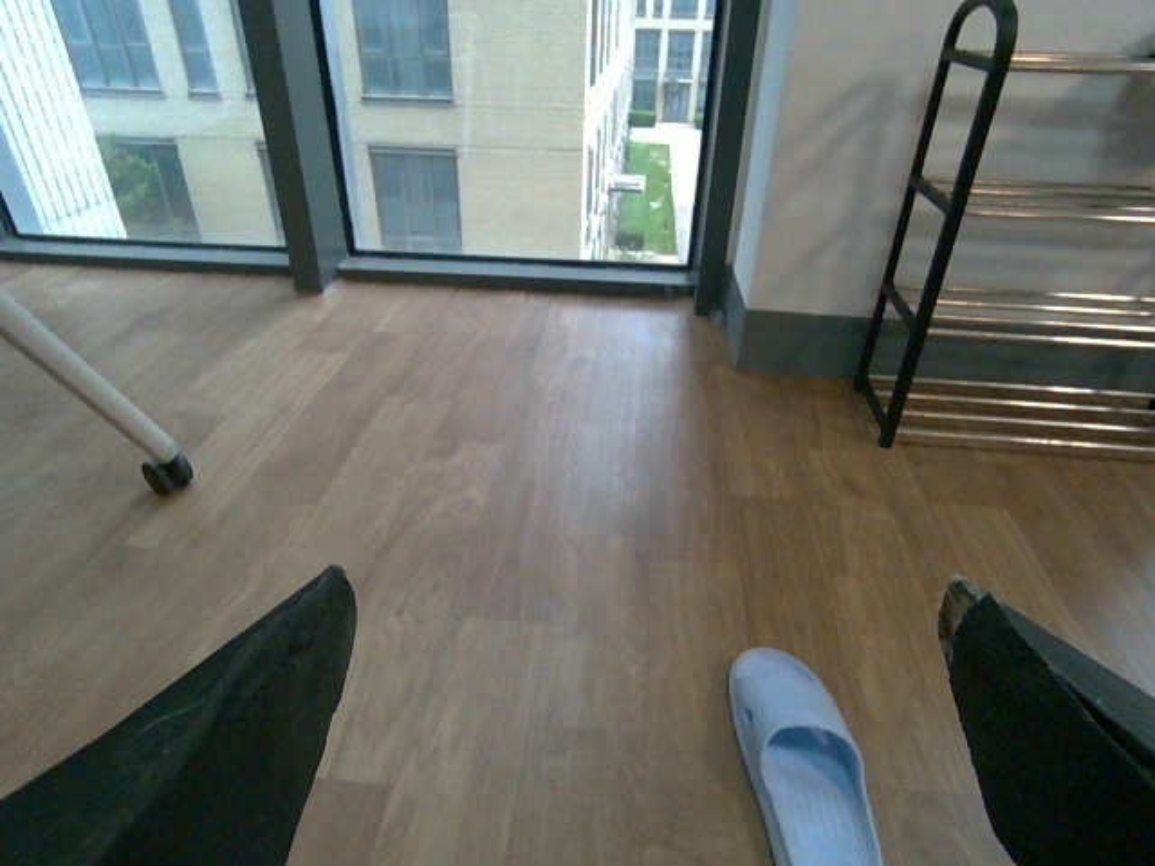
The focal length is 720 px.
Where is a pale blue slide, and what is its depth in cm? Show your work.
Location: (803, 762)
Edges: (750, 776), (854, 745)
Size in the image = √((854 − 750)² + (776 − 745)²) = 109 px
Actual size ≈ 9.1 cm
Depth = focal length × actual size ÷ size in the image = 720 × 9.1 ÷ 109 = 60.1 cm
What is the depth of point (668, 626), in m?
0.751
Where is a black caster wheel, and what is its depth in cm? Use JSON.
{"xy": [170, 477], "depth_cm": 91.7}
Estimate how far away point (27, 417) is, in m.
1.061
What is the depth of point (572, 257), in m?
1.729
